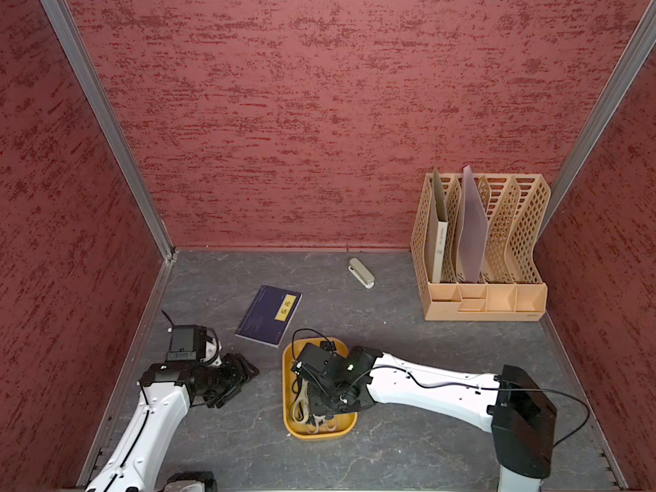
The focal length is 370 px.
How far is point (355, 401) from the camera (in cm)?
60.1
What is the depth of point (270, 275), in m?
1.170
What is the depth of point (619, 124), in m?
0.868
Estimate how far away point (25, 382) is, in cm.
68.7
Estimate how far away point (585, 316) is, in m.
0.981
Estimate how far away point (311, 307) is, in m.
1.089
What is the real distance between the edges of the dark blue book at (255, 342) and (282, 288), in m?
0.185
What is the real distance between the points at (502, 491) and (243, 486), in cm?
50.8
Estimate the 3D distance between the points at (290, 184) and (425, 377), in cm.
73.3
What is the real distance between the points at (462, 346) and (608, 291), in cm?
36.5
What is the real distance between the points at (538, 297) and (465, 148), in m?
0.467
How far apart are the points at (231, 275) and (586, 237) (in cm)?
101.1
